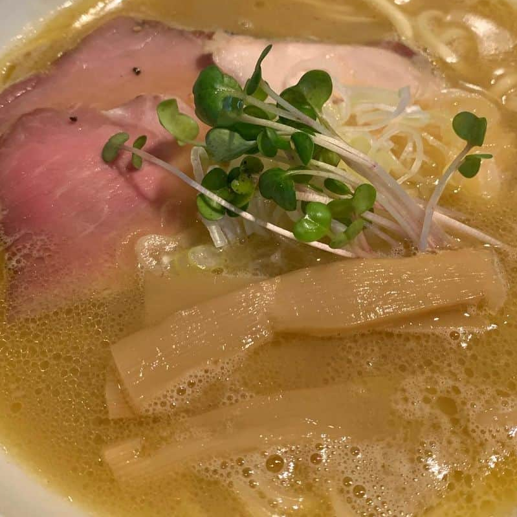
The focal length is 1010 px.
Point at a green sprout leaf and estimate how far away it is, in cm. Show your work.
Location: (215, 96)
Edges: (213, 65), (217, 125)
Size in the image = √((217 - 213)² + (125 - 65)²) = 60 px
True size ≈ 1.6 cm
Depth = focal length · true size / size in the image = 1010 · 1.6 / 60 = 26.9 cm
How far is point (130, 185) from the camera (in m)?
0.29
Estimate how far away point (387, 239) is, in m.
0.27
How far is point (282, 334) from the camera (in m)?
0.26
